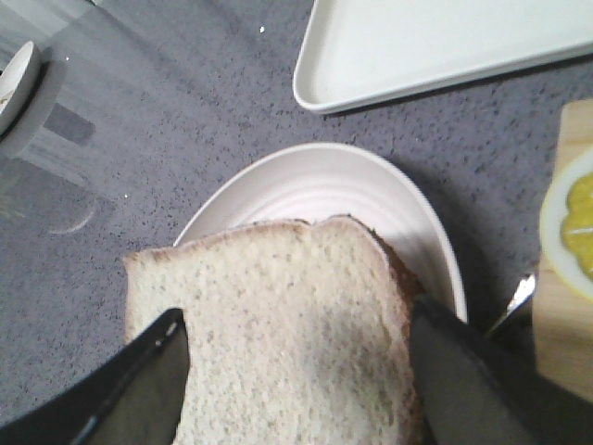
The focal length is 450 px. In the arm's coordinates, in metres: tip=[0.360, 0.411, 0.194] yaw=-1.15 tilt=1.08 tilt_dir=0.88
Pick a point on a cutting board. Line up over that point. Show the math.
Cutting board: pixel (562, 314)
Where the gripper would land: (375, 361)
Offset right in the image ≈ 0.048 m
Offset up in the image ≈ 0.011 m
Image right, in the arm's axes = (cos(yaw), sin(yaw)) = (cos(-1.15), sin(-1.15)) = (0.408, -0.913)
Image up, in the arm's axes = (-sin(yaw), cos(yaw)) = (0.913, 0.408)
Move = offset right × image right + offset up × image up = 0.048 × (0.408, -0.913) + 0.011 × (0.913, 0.408) = (0.030, -0.039) m
New position = tip + move = (0.360, 0.411) + (0.030, -0.039) = (0.390, 0.372) m
Distance to move = √(0.030² + (-0.039)²) = 0.049 m
Lined up to begin with (within 0.02 m)? 0.049 ≥ 0.02, so no
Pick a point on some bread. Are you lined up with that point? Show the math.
Bread: pixel (295, 306)
Where the gripper would land: (375, 361)
Offset right in the image ≈ -0.026 m
Offset up in the image ≈ 0.023 m
Image right, in the arm's axes = (cos(yaw), sin(yaw)) = (cos(-1.15), sin(-1.15)) = (0.408, -0.913)
Image up, in the arm's axes = (-sin(yaw), cos(yaw)) = (0.913, 0.408)
Move = offset right × image right + offset up × image up = -0.026 × (0.408, -0.913) + 0.023 × (0.913, 0.408) = (0.010, 0.033) m
New position = tip + move = (0.360, 0.411) + (0.010, 0.033) = (0.370, 0.444) m
Distance to move = √(0.010² + 0.033²) = 0.034 m
Lined up (within 0.02 m)? 0.034 ≥ 0.02, so no
